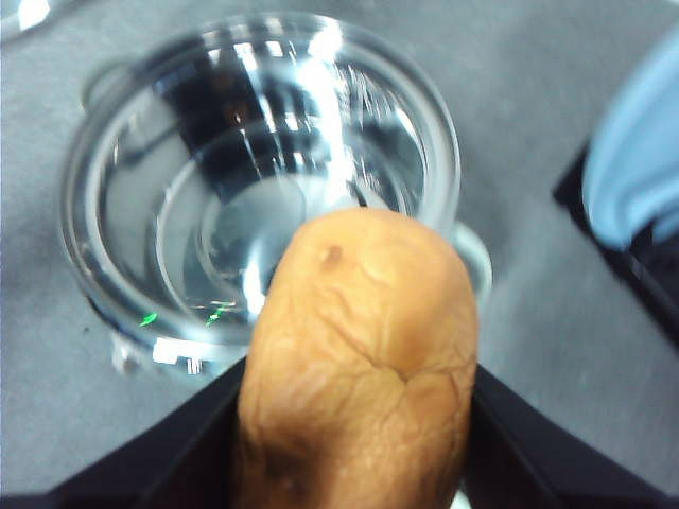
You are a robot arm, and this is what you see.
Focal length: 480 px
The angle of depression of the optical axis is 67°.
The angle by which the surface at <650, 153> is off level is 69°.
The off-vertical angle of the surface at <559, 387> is 90°.
